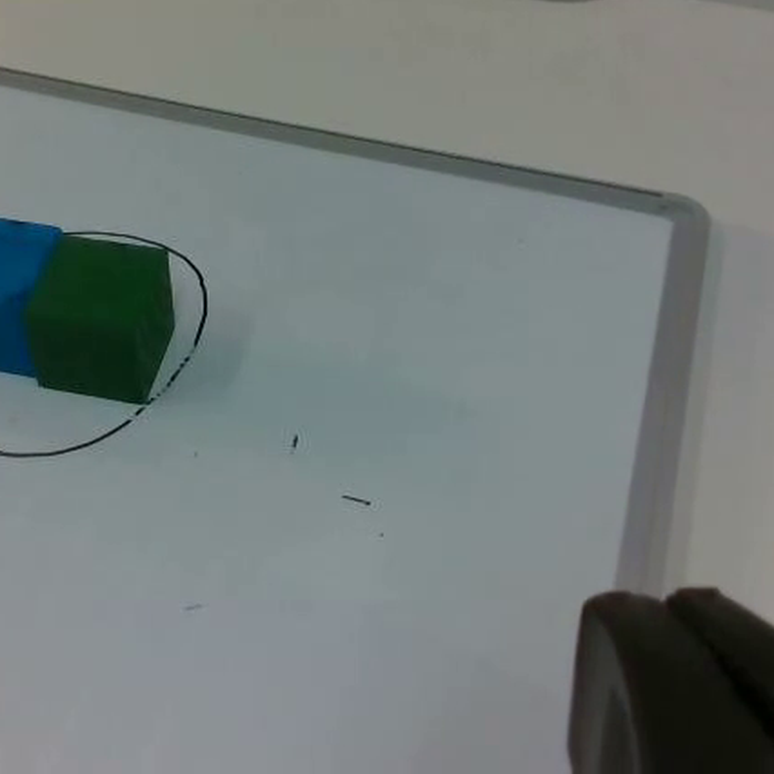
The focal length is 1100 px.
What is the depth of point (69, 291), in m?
0.452
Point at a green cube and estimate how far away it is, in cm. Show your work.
Position in the image: (99, 315)
Opposite edges: (86, 393), (112, 242)
Size in the image = √((112 − 86)² + (393 − 242)²) = 153 px
Real size ≈ 6.5 cm
Distance = focal length × real size / size in the image = 1100 × 6.5 / 153 = 46.7 cm
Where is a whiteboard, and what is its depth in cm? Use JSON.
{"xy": [171, 596], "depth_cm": 41.0}
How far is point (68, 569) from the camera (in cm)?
41.9
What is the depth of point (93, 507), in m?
0.438
